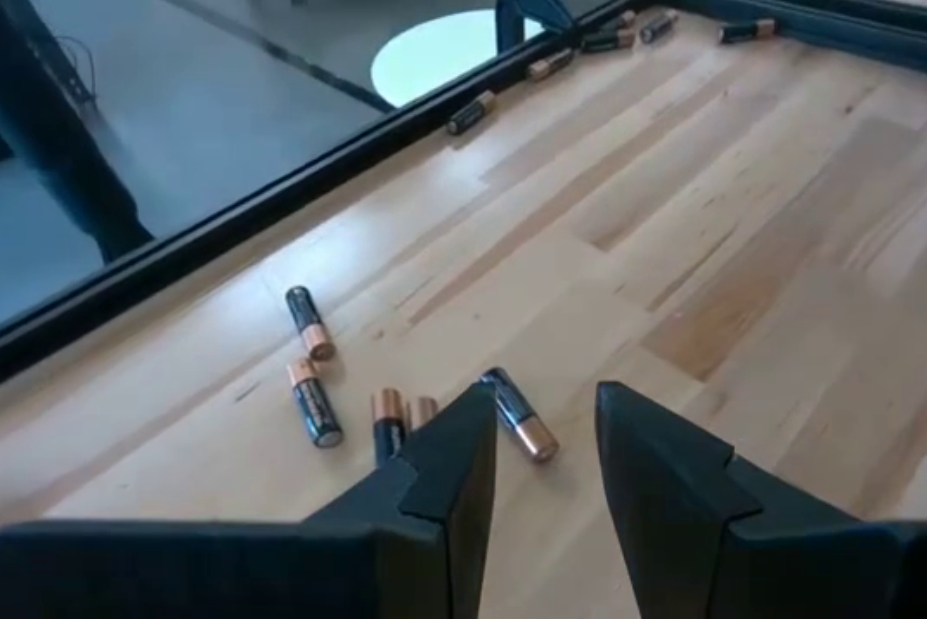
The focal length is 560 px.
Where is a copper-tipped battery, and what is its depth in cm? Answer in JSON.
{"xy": [520, 417], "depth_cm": 25.0}
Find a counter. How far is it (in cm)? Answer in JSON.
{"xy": [846, 307], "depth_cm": 29.1}
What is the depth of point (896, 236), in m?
0.323
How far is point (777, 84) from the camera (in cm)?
44.6
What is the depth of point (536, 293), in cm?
31.3
